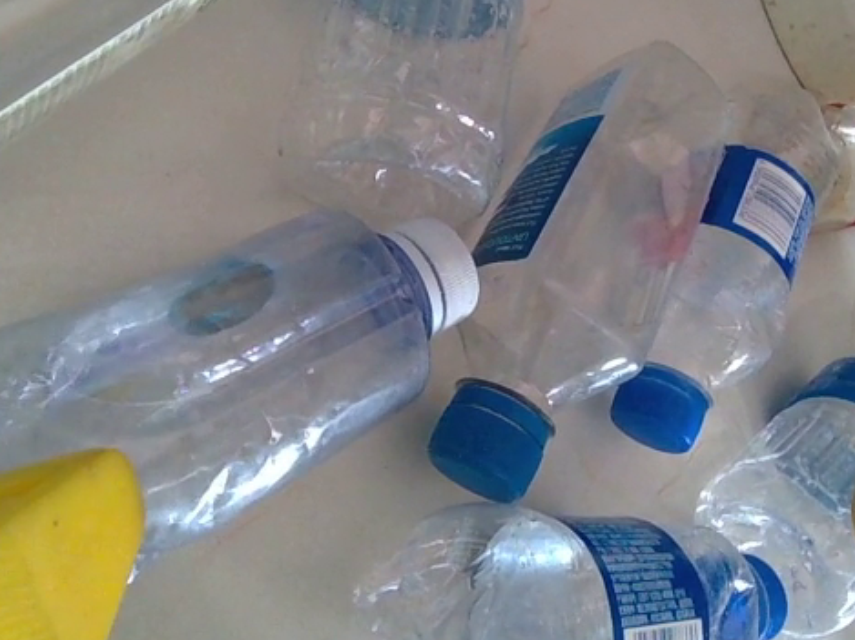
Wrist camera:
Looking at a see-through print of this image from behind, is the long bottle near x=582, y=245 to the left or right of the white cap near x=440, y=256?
Left.
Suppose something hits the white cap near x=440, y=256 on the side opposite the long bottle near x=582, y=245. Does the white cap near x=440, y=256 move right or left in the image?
Right.
